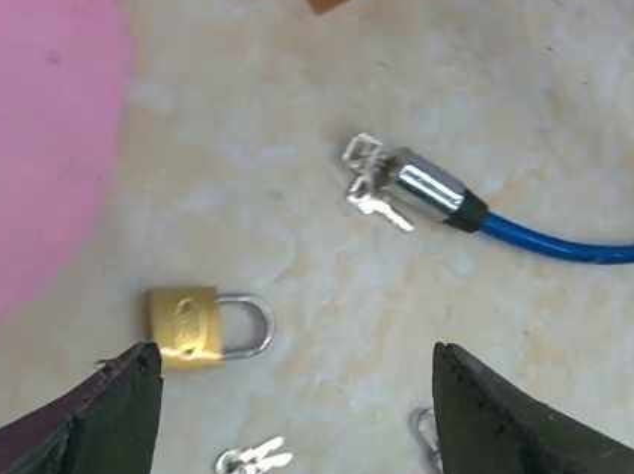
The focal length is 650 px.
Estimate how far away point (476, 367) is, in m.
0.13
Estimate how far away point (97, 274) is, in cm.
28.8
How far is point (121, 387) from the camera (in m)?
0.11
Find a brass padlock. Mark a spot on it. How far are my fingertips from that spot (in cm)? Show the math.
Where the fingertips would meet: at (296, 361), depth ≈ 14.9 cm
Brass padlock: at (185, 322), depth ≈ 28.7 cm
Forward = object depth − fingertip depth = 28.7 − 14.9 = 13.8 cm
Right of the fingertips ≈ -4.9 cm
Down from the fingertips ≈ 0.1 cm
Distance = √(forward² + right² + down²) = √(13.8² + (-4.9)² + 0.1²) = 14.6 cm
